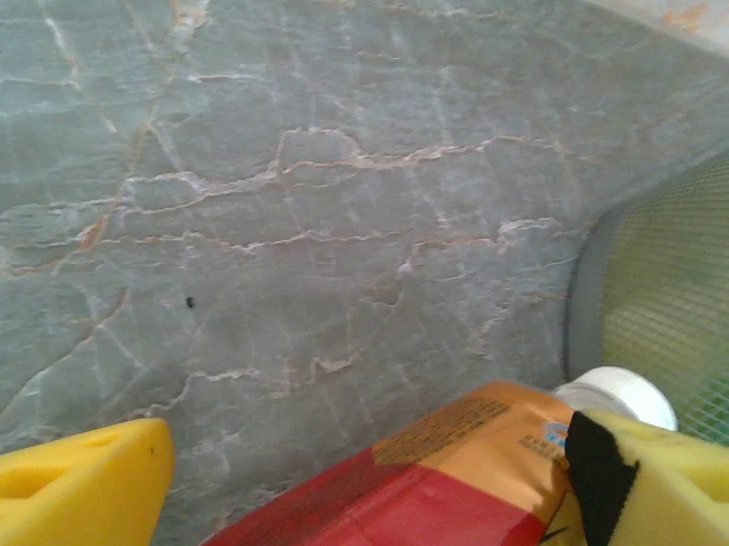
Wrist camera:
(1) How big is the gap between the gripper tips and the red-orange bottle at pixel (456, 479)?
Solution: 2.1 centimeters
